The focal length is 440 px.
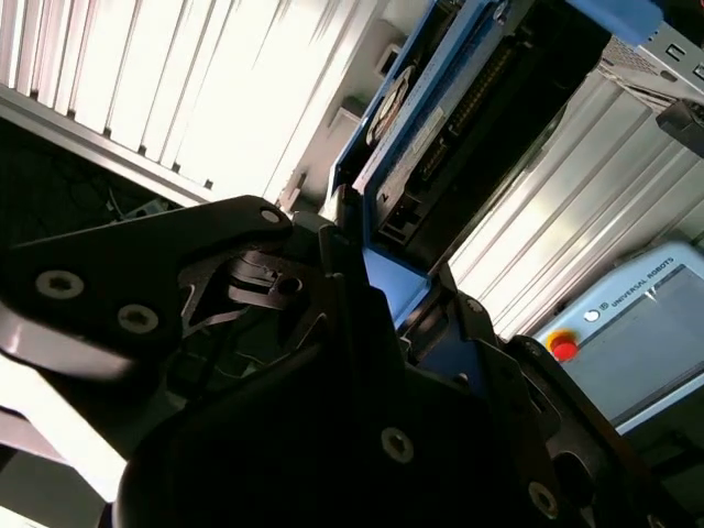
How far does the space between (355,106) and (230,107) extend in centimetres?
13.2

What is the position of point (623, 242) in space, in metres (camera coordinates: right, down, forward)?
(0.319, -0.023, 0.505)

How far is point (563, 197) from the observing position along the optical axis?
1.582 feet

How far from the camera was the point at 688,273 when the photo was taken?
1.592ft

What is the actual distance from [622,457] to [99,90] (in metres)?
0.527

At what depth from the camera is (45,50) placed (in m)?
0.431

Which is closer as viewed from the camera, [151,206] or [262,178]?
[262,178]

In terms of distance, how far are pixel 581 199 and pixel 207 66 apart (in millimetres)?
422

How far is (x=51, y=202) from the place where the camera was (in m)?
1.428

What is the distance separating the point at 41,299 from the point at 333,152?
417 mm

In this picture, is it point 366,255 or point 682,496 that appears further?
point 682,496

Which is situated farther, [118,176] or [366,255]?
[118,176]

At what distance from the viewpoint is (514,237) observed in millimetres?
510

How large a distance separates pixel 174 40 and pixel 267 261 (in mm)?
411

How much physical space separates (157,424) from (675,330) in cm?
63.4

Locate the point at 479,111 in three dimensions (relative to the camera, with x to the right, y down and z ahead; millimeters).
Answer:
(35, -41, 120)

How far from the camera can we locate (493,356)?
102 mm

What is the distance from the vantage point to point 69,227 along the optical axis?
1.468 meters

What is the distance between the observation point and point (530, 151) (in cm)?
12.2

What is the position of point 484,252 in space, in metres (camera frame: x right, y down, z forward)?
(0.161, -0.011, 0.523)

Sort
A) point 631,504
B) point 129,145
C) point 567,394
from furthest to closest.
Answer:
point 129,145 > point 567,394 > point 631,504

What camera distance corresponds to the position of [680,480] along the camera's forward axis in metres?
1.972

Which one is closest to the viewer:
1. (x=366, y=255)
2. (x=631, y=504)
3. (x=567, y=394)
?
(x=631, y=504)
